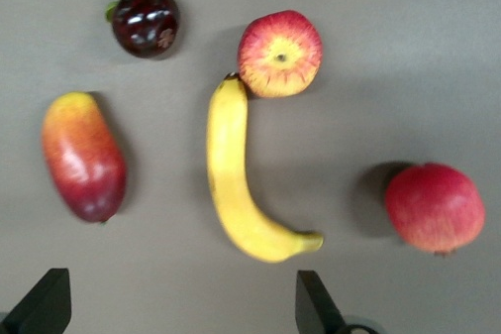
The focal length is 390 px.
- jaw tip to the banana at (234, 180) distance: 7.5 in
